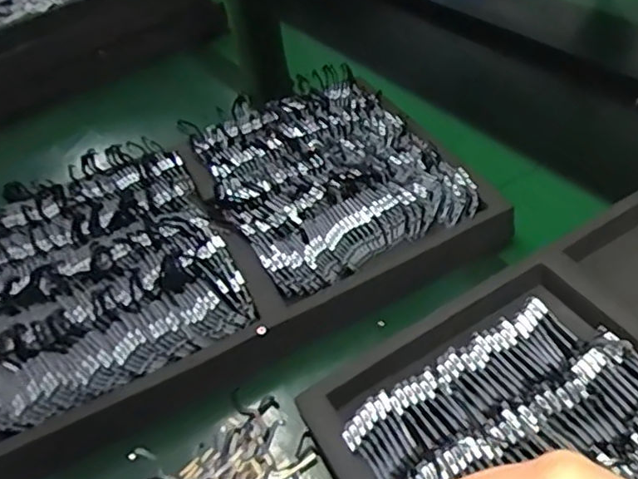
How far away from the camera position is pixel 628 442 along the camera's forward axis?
1.094 ft

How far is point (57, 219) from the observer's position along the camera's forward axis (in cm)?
58.6

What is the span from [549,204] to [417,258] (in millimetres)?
199

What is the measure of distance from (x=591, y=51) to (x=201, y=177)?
787mm

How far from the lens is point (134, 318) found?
485 millimetres

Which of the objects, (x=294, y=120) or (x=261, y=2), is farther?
(x=261, y=2)

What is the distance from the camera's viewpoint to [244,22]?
2.618ft

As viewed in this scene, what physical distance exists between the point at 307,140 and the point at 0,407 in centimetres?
33.9

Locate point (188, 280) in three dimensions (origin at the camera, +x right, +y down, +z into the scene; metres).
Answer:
(-0.102, 0.032, 0.501)

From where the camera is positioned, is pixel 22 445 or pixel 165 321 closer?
pixel 22 445

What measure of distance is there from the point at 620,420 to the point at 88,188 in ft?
1.653

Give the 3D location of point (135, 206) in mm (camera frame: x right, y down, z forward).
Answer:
(-165, -31, 569)

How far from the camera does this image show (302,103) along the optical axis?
66.0 centimetres

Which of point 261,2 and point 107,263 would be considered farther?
point 261,2

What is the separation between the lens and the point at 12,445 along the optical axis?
0.418 meters

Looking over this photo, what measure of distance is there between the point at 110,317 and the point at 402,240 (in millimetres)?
241

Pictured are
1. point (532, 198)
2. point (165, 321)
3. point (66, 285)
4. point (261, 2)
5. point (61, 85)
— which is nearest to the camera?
point (165, 321)

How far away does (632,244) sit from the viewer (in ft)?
1.533

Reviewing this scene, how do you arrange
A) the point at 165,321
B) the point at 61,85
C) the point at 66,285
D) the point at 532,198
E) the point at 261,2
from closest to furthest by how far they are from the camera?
the point at 165,321 < the point at 66,285 < the point at 532,198 < the point at 261,2 < the point at 61,85

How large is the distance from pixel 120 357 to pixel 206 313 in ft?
0.216

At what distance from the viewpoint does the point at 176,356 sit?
461 millimetres

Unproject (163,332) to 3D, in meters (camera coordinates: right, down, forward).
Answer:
(-0.113, 0.067, 0.463)

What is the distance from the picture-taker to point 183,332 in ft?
1.520
